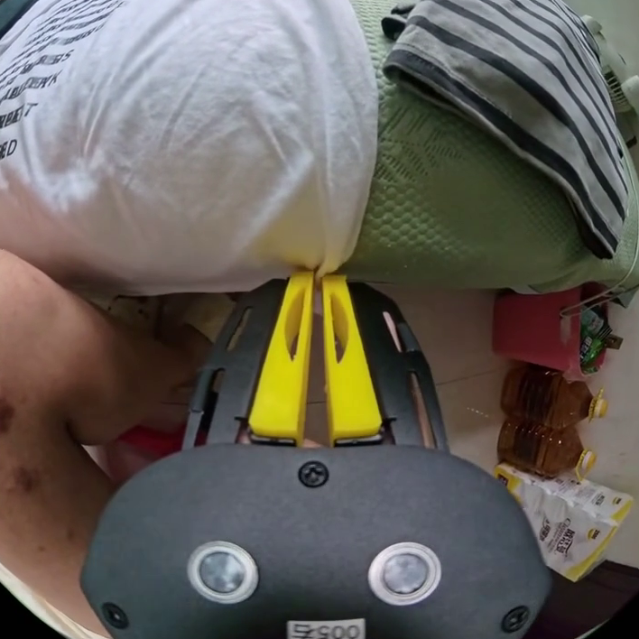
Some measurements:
Checking the surface at 137,197 against the surface at 219,359, the one with less depth is the surface at 219,359.
The picture puts the surface at 411,172 at a depth of 125 millimetres.
The estimated depth of the surface at 217,365 from the camera is 77 millimetres.
In this image, the depth of the surface at 540,297 is roughly 528 millimetres.
Seen from the camera, the surface at 287,377 lies at a depth of 75 millimetres.
Relative to the camera, the surface at 139,98 sits at a depth of 80 millimetres.
The actual distance between the surface at 137,197 and the surface at 139,98 is close to 57 millimetres.
